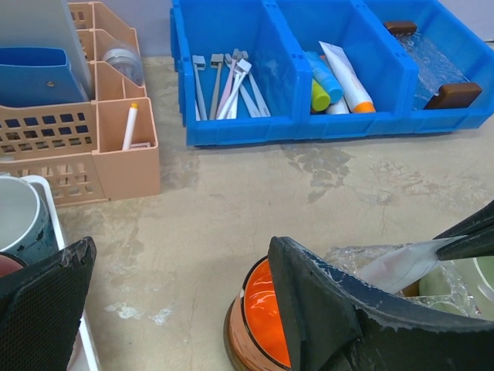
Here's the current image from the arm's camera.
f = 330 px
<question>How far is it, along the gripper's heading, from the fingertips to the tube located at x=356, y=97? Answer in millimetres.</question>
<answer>Approx. 344 millimetres.</answer>
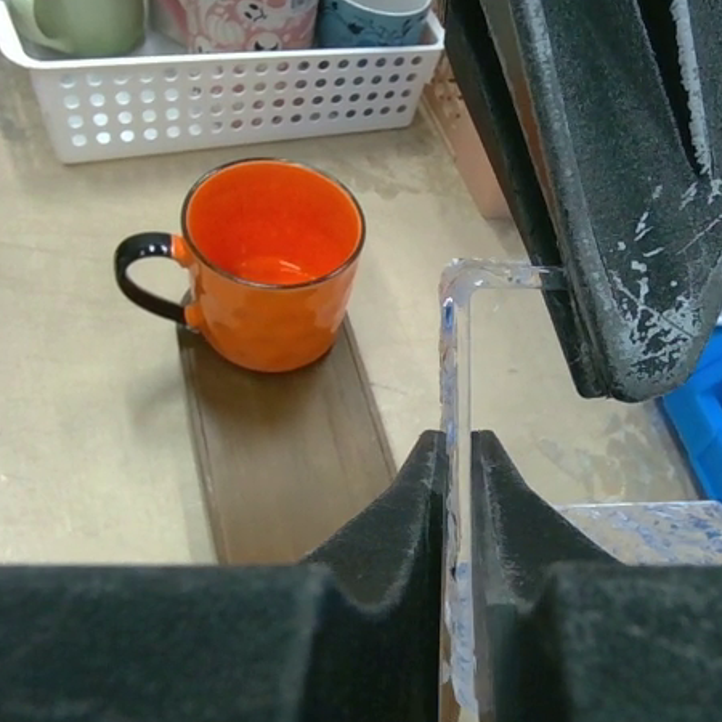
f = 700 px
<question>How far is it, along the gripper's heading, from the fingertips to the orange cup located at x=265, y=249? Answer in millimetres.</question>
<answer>Approx. 230 millimetres.</answer>
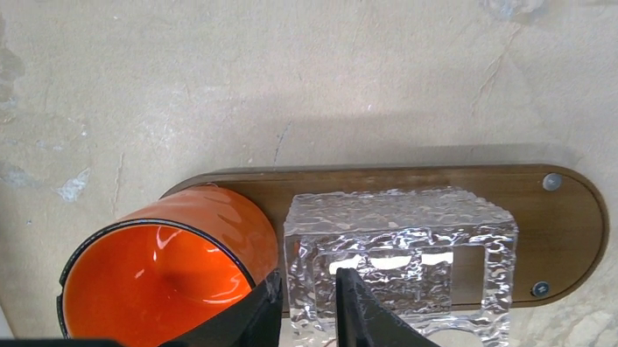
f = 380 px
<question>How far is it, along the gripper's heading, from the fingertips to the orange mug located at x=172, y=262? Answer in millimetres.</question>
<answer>Approx. 55 millimetres.</answer>
